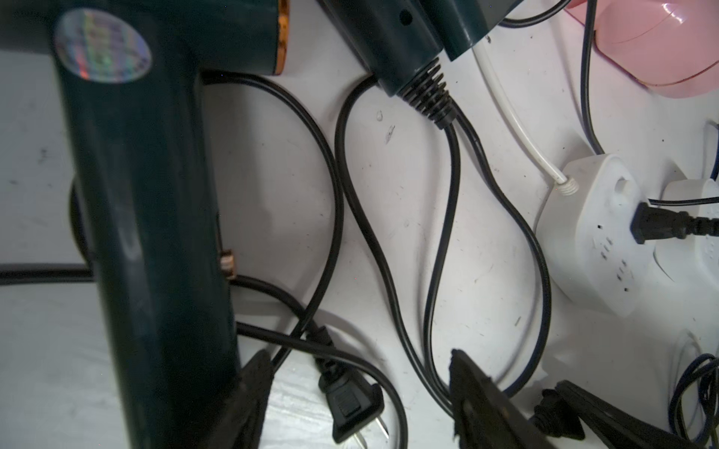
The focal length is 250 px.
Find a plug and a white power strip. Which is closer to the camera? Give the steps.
Plug: pixel (355, 399), depth ≈ 11.9 cm
White power strip: pixel (597, 262), depth ≈ 17.3 cm
Compare the depths: 11.9 < 17.3
Closer to the camera: plug
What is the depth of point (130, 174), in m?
0.066
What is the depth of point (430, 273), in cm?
15.5
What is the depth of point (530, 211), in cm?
19.2
